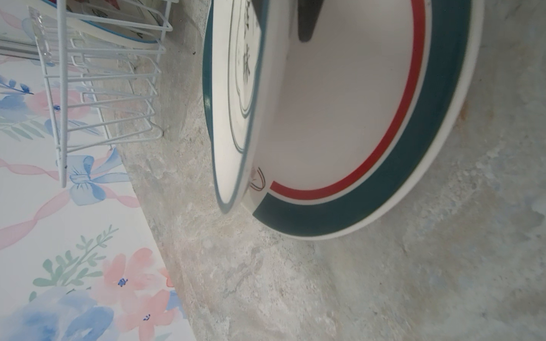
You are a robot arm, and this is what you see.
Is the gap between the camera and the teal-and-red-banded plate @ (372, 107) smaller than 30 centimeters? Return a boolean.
true

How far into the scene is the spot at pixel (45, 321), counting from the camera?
34.5 centimeters

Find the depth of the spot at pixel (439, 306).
12.2 centimeters

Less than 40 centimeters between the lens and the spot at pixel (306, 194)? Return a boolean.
true

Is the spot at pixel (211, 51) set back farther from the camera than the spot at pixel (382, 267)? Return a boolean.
true

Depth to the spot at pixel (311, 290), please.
18.8 centimeters

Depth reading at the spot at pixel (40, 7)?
21.0 centimeters

